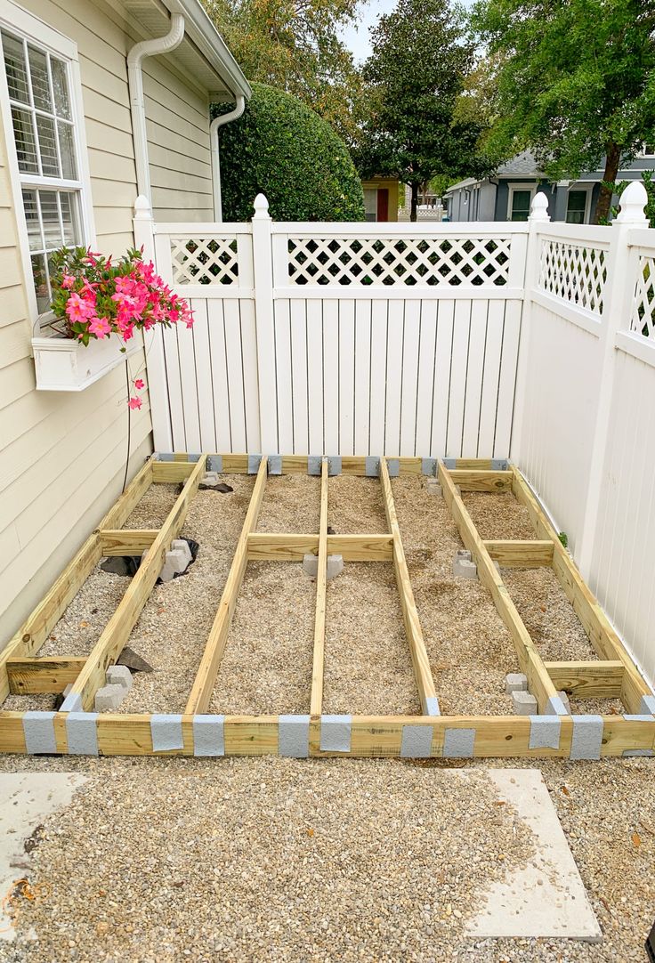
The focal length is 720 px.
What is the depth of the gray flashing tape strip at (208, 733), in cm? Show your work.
Opposite edges: (208, 715), (208, 756)
True span ≈ 16.2 cm
Apparent span = 756 − 715 = 41 px
Distance from the camera = focal length × true span / apparent span = 720 × 16.2 / 41 = 284.5 cm
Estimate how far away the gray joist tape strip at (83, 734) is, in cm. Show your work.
Opposite edges: (81, 712), (81, 755)
True span ≈ 16.8 cm
Apparent span = 755 − 712 = 43 px
Distance from the camera = focal length × true span / apparent span = 720 × 16.8 / 43 = 281.3 cm
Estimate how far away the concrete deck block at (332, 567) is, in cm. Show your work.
Opposite edges: (302, 565), (343, 567)
True span ≈ 24.6 cm
Apparent span = √((343 − 302)² + (567 − 565)²) = 41 px
Distance from the camera = focal length × true span / apparent span = 720 × 24.6 / 41 = 432.0 cm
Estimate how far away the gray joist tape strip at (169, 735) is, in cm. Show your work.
Opposite edges: (166, 715), (166, 751)
True span ≈ 14.2 cm
Apparent span = 751 − 715 = 36 px
Distance from the camera = focal length × true span / apparent span = 720 × 14.2 / 36 = 284.0 cm
